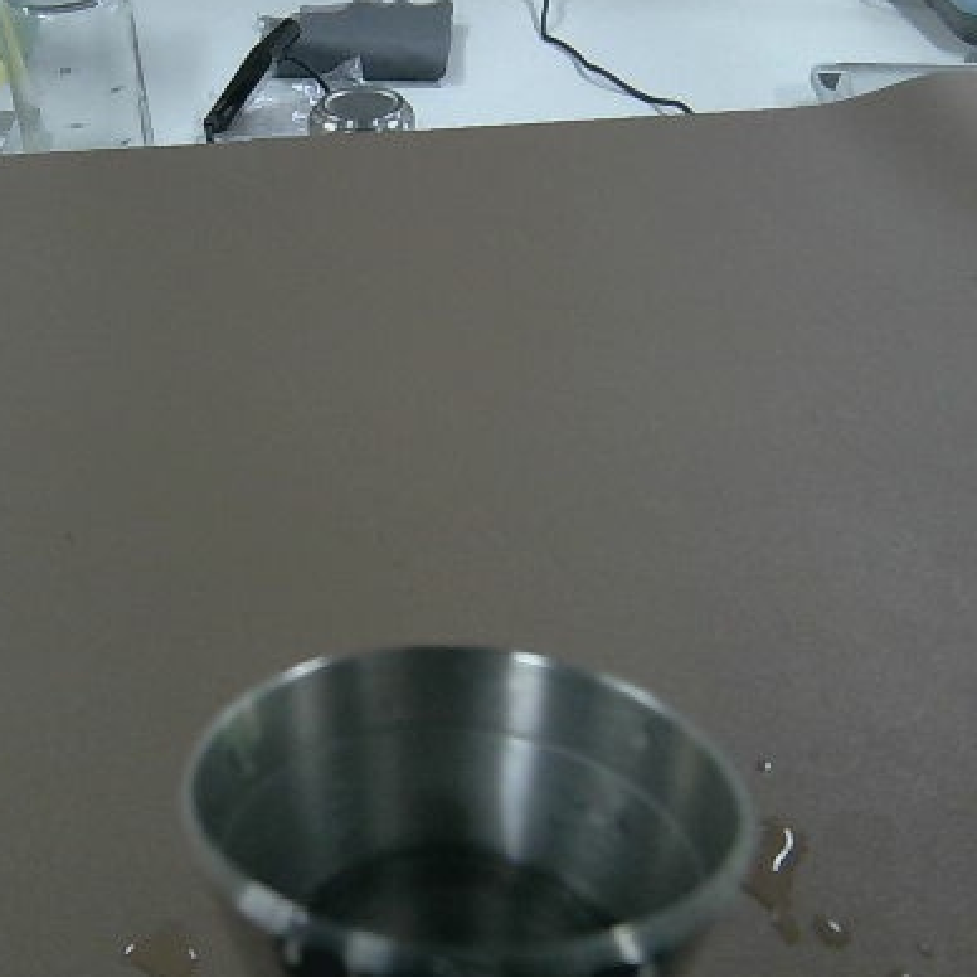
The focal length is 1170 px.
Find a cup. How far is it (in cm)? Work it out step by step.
Pixel: (464, 837)
Edges: (197, 839), (756, 839)
Size in pixels = 756 - 197 = 559 px
Real size: about 10.4 cm
Depth = focal length * real size / size in pixels = 1170 * 10.4 / 559 = 21.8 cm
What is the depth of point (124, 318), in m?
0.369
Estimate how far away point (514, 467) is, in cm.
30.6
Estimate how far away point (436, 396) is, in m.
0.332
